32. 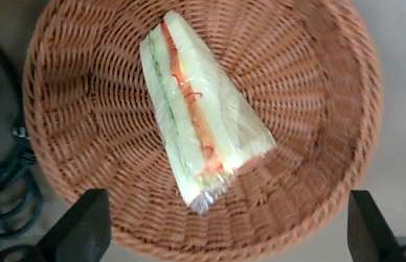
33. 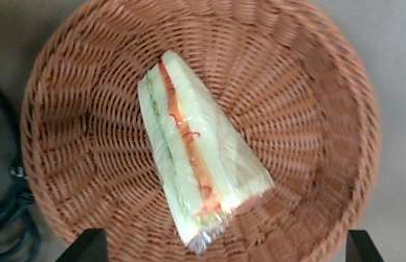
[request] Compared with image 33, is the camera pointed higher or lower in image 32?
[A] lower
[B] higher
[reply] A
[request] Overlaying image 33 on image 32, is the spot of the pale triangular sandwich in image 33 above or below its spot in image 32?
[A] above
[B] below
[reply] B
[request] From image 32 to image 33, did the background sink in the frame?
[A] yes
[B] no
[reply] A
